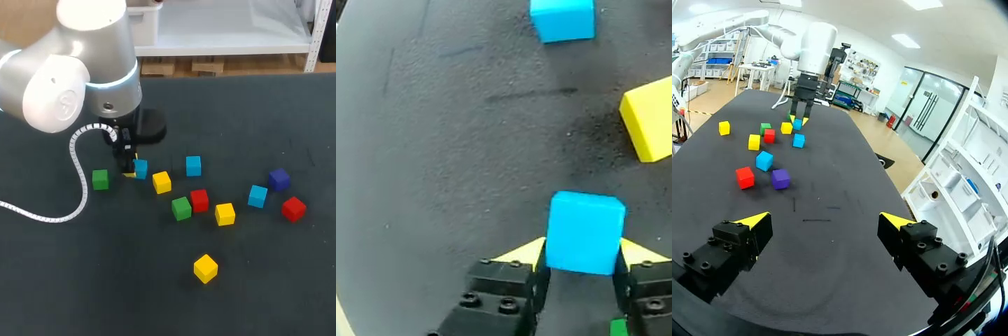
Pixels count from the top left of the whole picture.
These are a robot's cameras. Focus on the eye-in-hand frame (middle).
Relative to the camera, the dark tabletop near (434, 157) sits at a depth of 156 mm.
Relative to the camera, the spot at (659, 258) sits at a depth of 72 mm.
Relative to the camera, the yellow cube near (666, 116) sits at a depth of 73 mm.
Relative to the camera, the spot at (408, 251) sits at a depth of 172 mm.
Relative to the camera, the blue cube near (586, 232) sits at a depth of 89 mm.
Relative to the camera, the spot at (465, 104) sits at a depth of 145 mm.
The direct distance between the spot at (465, 104) and the yellow cube near (666, 116) works out to 114 mm.
